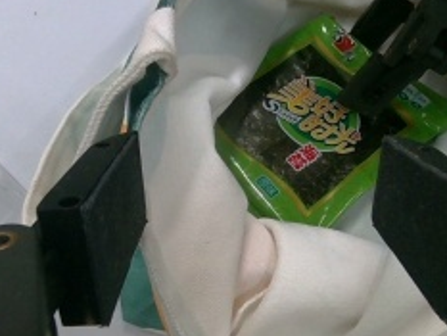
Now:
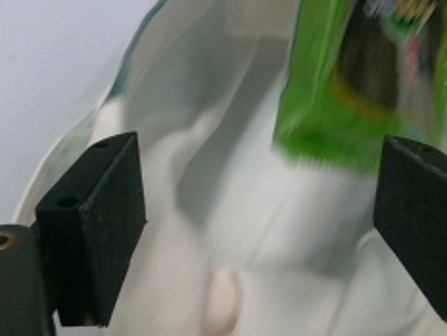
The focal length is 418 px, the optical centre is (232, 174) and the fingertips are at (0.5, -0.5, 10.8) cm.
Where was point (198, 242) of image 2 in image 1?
[235, 189]
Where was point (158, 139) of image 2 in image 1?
[193, 80]
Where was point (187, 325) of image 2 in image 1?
[222, 275]
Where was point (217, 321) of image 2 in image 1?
[252, 275]
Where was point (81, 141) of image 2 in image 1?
[104, 98]
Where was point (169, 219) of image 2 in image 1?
[206, 160]
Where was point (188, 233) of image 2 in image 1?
[226, 177]
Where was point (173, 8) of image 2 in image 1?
out of view
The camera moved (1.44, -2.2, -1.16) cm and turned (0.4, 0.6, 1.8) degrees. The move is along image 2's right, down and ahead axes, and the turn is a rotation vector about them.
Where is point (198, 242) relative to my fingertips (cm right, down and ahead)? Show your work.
Same point in image 1: (235, 189)
Lens distortion: small
With the camera's turn undone = (235, 189) rotated by (-0.4, -0.6, -1.8) degrees = (231, 192)
Shift in y = 192 − 242 = -50 px
Pixels from centre = 192 − 174 = 18 px
Depth = (focal length × move down − pixels from centre × move ahead) / shift = (418 × (-2.2) − 18 × (-1.16)) / (-50) = (-919.6 − (-20.88)) / (-50) = -898.72 / (-50) = 18.0 cm
Right of the camera = (x − centre x) × depth / focal length = (198 − 232) × 18.0 / 418 = -1.5 cm
Down from the camera = (y − centre y) × depth / focal length = (242 − 174) × 18.0 / 418 = 2.9 cm
From the fingertips = (right, down, depth) − fingertips = (-1.5, 2.9, 18.0) − (0.5, -0.5, 10.8) = (-2.0, 3.4, 7.2) cm
Between the fingers? no
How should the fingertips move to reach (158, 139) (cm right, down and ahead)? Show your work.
Same point in image 1: (193, 80)
Lens distortion: small
With the camera's turn undone = (193, 80) rotated by (-0.4, -0.6, -1.8) degrees = (186, 84)
Shift in y = 84 − 139 = -55 px
Pixels from centre = 84 − 174 = -90 px
Depth = (focal length × move down − pixels from centre × move ahead) / shift = (418 × (-2.2) − (-90) × (-1.16)) / (-55) = (-919.6 − 104.4) / (-55) = -1024 / (-55) = 18.6 cm
Right of the camera = (x − centre x) × depth / focal length = (158 − 232) × 18.6 / 418 = -3.3 cm
Down from the camera = (y − centre y) × depth / focal length = (139 − 174) × 18.6 / 418 = -1.6 cm
From the fingertips = (right, down, depth) − fingertips = (-3.3, -1.6, 18.6) − (0.5, -0.5, 10.8) = (-3.8, -1.1, 7.8) cm
Between the fingers? no
